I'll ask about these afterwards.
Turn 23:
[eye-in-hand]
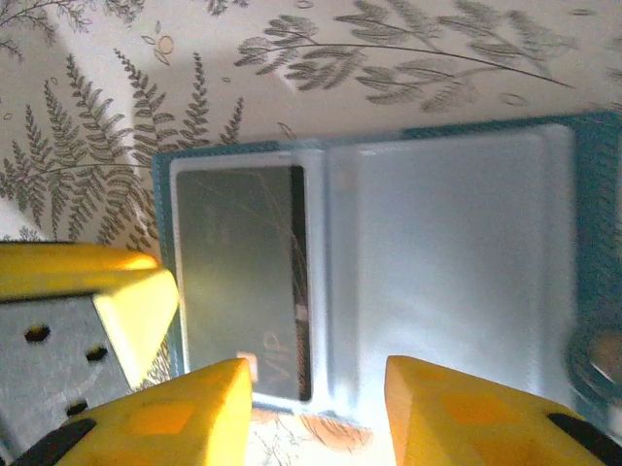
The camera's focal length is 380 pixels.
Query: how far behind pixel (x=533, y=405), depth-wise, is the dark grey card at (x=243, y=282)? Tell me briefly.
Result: Estimated 8.0 centimeters.
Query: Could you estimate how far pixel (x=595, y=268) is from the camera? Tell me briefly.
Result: That's 10.8 centimeters.
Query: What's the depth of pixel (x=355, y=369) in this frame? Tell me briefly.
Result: Pixel (x=355, y=369) sits about 13.7 centimeters away.
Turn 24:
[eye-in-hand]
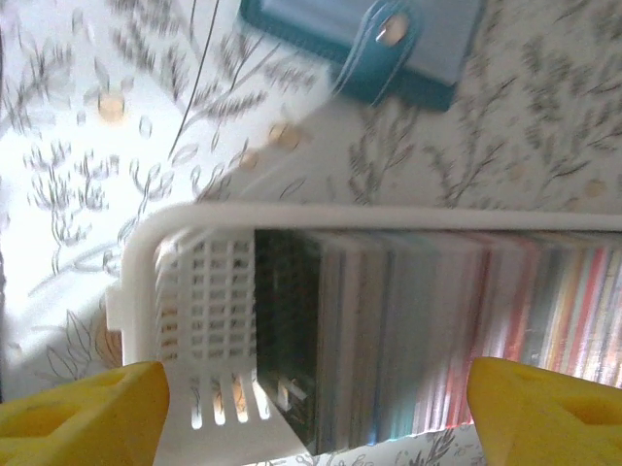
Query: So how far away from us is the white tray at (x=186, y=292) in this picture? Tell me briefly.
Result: Looks like 16.5 centimeters.
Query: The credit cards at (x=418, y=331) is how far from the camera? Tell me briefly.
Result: The depth is 14.2 centimeters.
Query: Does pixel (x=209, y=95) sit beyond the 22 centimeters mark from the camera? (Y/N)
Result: N
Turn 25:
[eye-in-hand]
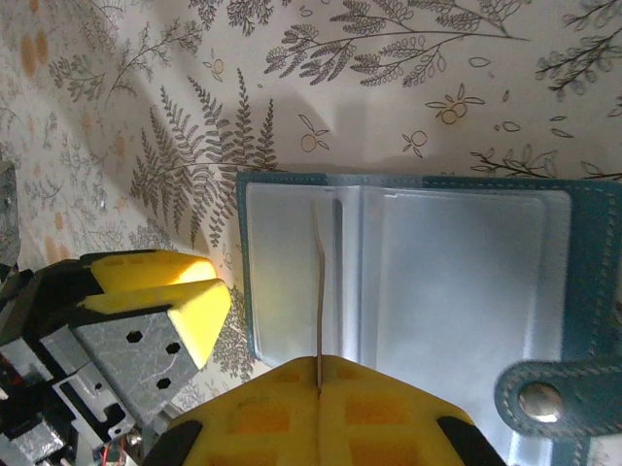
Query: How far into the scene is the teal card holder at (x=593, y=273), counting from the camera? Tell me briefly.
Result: The depth is 10.7 centimeters.
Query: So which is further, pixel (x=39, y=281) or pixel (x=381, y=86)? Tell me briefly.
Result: The farther one is pixel (x=39, y=281).
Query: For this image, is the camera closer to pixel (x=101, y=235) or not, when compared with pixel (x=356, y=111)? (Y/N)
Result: N
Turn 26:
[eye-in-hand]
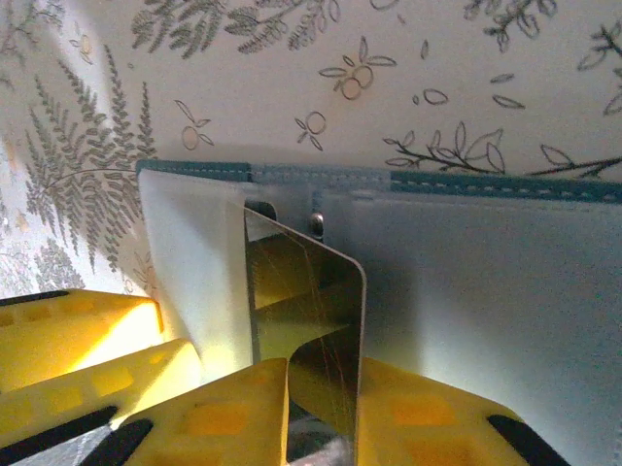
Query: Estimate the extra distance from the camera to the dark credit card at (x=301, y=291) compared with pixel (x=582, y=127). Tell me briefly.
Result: Close to 3.1 centimeters.
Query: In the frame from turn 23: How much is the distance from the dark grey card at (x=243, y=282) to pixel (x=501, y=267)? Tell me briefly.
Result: I'd say 9.0 centimeters.
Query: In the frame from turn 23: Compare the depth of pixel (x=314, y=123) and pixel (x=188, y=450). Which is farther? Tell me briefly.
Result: That's pixel (x=314, y=123).
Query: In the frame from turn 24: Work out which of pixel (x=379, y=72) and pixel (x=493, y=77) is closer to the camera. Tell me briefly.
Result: Pixel (x=379, y=72) is in front.
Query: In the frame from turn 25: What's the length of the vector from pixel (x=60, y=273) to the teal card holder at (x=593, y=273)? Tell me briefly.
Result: About 22.1 centimeters apart.
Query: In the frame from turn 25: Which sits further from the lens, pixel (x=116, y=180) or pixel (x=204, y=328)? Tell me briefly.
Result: Looks like pixel (x=116, y=180).
